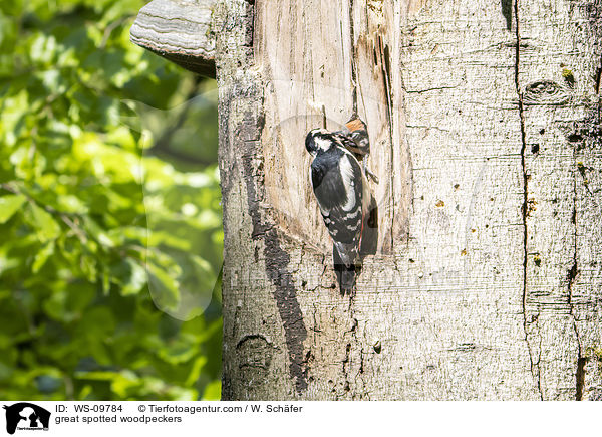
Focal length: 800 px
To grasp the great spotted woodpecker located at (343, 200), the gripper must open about 7.0 centimetres.
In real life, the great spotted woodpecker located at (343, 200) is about 21.5 centimetres long.
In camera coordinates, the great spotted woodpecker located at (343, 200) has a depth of 106.4 centimetres.
